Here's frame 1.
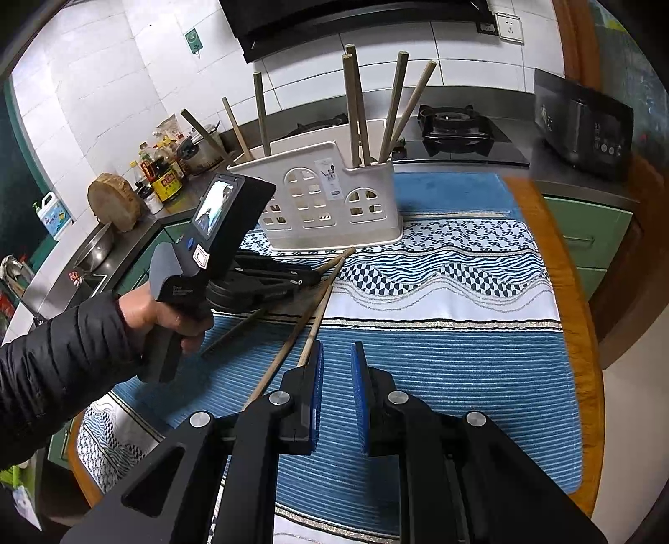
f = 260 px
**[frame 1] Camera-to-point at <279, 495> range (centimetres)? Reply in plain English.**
The estimated depth of the point at <279, 495> from the camera is 16.2 cm.

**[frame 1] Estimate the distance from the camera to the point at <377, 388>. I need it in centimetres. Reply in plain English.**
Along the camera's viewing axis, the point at <377, 388> is 8.7 cm out.

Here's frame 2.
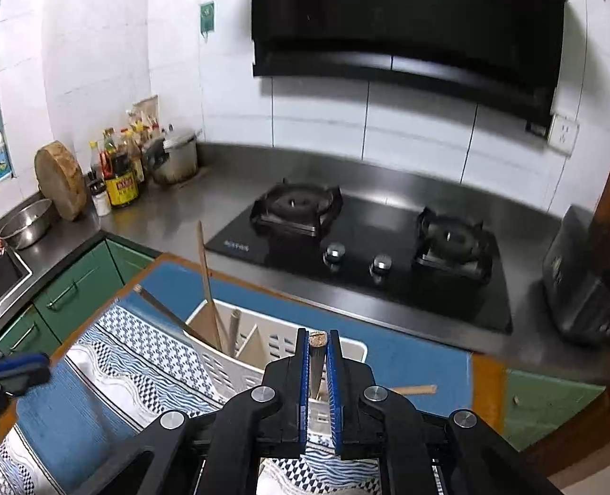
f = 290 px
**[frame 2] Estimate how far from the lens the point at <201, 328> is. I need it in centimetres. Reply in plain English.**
Looking through the camera, the point at <201, 328> is about 32.6 cm away.

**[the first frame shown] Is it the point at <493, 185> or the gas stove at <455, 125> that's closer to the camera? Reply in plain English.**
Between the point at <493, 185> and the gas stove at <455, 125>, the one closer to the camera is the point at <493, 185>.

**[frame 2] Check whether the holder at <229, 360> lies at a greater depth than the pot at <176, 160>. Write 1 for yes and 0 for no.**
0

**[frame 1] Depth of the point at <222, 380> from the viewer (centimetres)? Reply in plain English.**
In camera coordinates, the point at <222, 380> has a depth of 25.2 cm.

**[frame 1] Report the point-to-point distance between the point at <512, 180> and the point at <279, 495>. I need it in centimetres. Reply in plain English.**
The point at <279, 495> lies at a distance from the point at <512, 180> of about 56.1 cm.

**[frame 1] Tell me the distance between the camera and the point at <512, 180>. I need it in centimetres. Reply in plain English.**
The photo places the point at <512, 180> at a depth of 35.9 cm.

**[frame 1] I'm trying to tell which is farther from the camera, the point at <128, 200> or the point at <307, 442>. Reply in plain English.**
When the point at <128, 200> and the point at <307, 442> are compared by camera distance, the farther is the point at <128, 200>.

